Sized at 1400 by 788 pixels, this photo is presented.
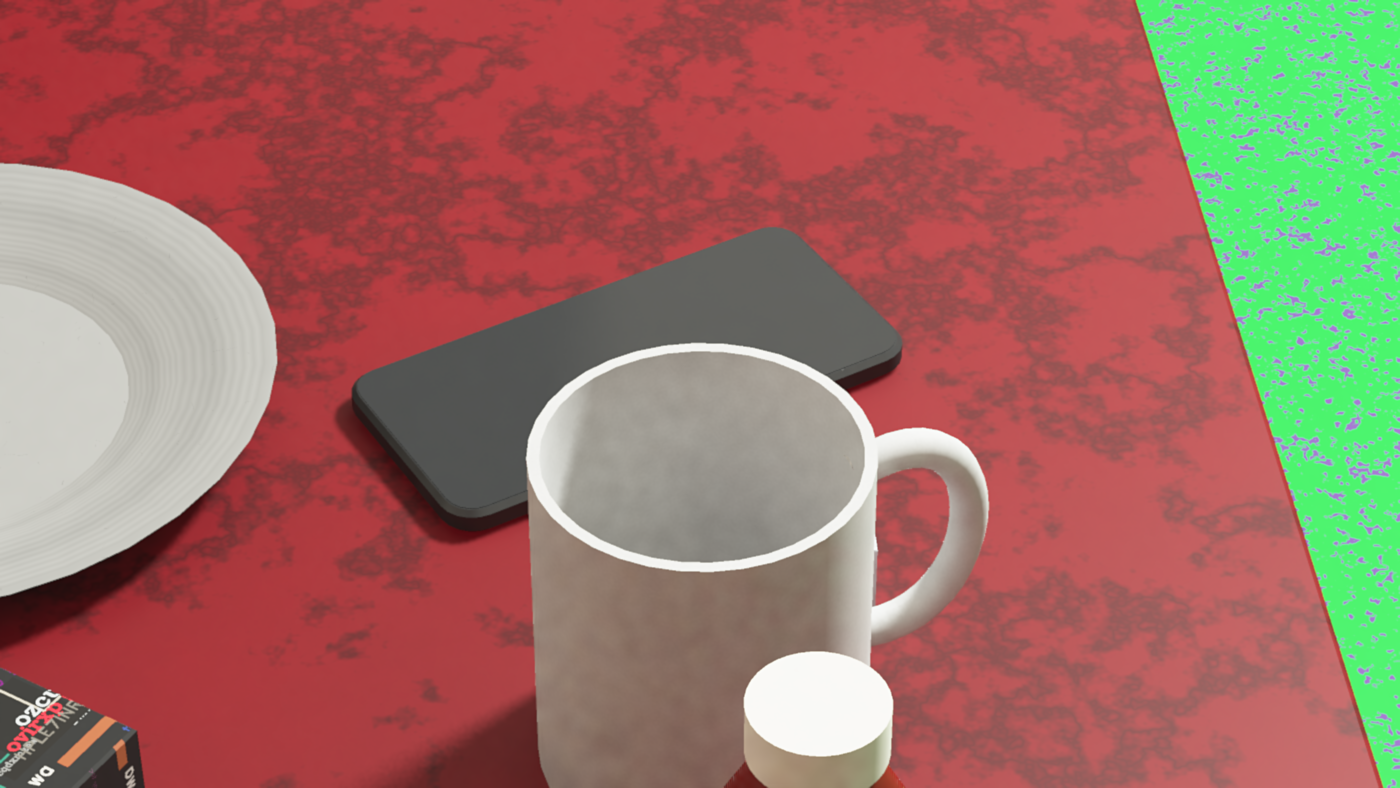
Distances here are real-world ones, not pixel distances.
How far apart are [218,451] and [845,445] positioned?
0.20m

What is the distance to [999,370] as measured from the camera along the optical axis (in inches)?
43.12

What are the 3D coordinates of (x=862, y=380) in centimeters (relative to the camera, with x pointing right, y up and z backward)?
(4.7, 0.4, -108.8)

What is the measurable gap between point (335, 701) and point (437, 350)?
0.14 metres

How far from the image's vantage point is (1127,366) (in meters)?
1.10

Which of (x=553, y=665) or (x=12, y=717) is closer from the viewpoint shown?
(x=12, y=717)

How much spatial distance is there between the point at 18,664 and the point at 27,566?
0.03 m

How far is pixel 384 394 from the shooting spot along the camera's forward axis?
1074 mm

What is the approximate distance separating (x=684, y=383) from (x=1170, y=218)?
256 mm

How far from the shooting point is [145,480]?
104.0cm

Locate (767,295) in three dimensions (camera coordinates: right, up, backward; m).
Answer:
(0.020, 0.029, -1.110)

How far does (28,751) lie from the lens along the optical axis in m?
0.85

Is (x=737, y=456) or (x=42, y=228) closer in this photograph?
(x=737, y=456)

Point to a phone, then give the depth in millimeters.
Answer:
[519,363], 1085 millimeters

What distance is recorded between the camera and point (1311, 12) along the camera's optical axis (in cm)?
260.7

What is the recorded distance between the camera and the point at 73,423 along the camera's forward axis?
107.1 centimetres

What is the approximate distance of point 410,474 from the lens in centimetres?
105.3

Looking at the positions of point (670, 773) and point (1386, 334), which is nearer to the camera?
point (670, 773)
